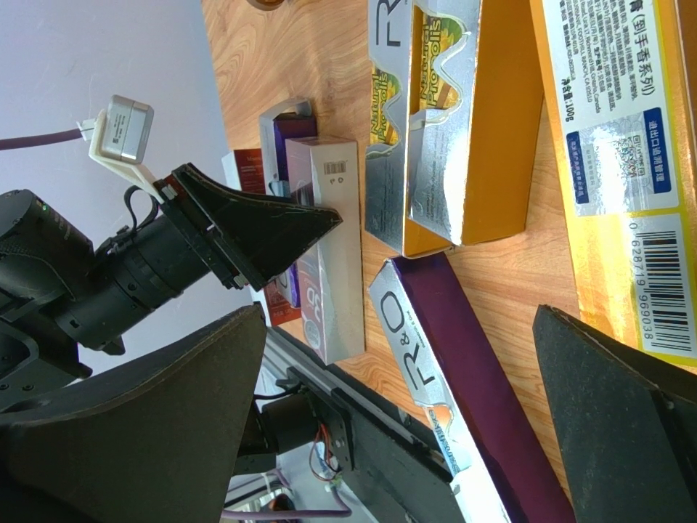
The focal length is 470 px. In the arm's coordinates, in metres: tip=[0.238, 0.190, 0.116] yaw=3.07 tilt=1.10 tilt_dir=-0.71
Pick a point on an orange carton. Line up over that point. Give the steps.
Orange carton: pixel (661, 163)
Spot straight below the gripper: (539, 275)
Gap right in the image ≈ 0.042 m
Gap up in the image ≈ 0.047 m
Image right, in the arm's axes = (cos(yaw), sin(yaw)) = (cos(3.07), sin(3.07)) = (-0.997, 0.072)
Image up, in the arm's axes = (-sin(yaw), cos(yaw)) = (-0.072, -0.997)
Move = gap right × image right + gap up × image up = 0.042 × (-0.997, 0.072) + 0.047 × (-0.072, -0.997) = (-0.045, -0.044) m
New position = tip + move = (0.238, 0.190) + (-0.045, -0.044) = (0.193, 0.146) m
Length of the move = √((-0.045)² + (-0.044)²) = 0.063 m
Lined up before the move (within 0.02 m)? 0.063 ≥ 0.02, so no
